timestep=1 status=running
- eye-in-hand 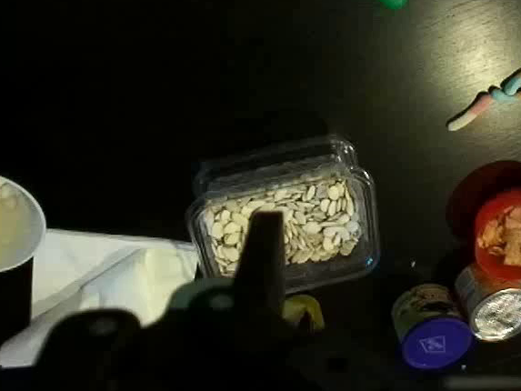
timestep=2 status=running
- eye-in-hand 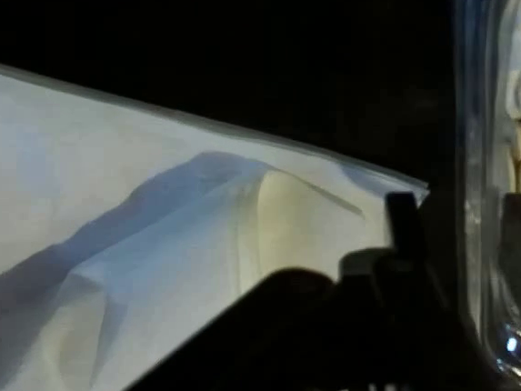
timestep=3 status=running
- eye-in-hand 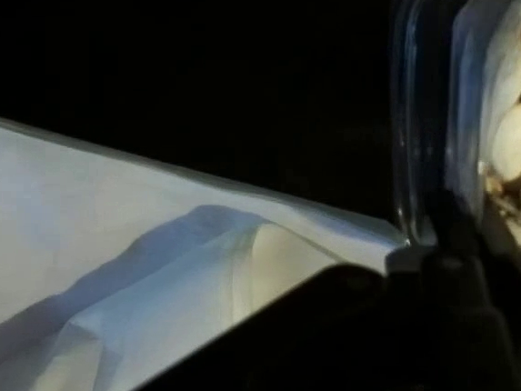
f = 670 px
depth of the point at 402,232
23.7cm
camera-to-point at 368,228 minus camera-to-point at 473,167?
7.6cm
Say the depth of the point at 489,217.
14.7cm
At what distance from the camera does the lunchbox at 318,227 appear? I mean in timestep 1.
69.8cm
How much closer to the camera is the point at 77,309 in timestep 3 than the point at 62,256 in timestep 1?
47.0cm
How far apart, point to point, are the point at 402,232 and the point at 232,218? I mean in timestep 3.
6.1cm
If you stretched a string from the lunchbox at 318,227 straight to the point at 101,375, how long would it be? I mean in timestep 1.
60.3cm
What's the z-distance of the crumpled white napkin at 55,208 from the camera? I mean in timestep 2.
25.1cm
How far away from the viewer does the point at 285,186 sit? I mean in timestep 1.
64.9cm
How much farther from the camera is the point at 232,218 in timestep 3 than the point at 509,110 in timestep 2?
8.1cm
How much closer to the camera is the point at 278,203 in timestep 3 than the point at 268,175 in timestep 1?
41.2cm
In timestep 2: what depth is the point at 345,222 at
23.6cm
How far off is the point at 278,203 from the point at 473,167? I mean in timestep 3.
8.9cm
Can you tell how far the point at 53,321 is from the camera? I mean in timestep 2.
24.8cm
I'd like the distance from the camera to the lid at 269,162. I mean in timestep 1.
68.4cm
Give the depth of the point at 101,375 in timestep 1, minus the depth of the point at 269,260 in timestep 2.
-13.1cm
